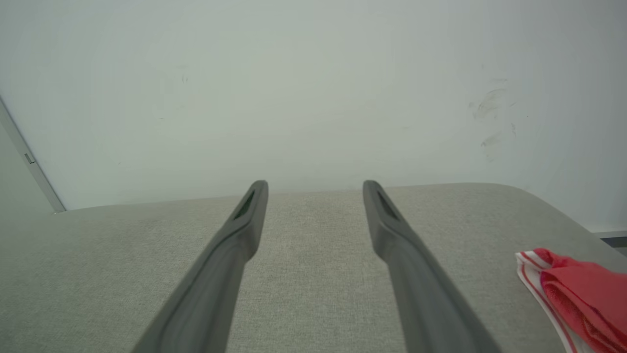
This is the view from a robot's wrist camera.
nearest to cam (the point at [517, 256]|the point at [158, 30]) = point at [517, 256]
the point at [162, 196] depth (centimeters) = 77.0
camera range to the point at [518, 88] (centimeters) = 53.3
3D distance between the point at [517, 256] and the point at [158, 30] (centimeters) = 80.6
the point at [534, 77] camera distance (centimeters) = 51.9
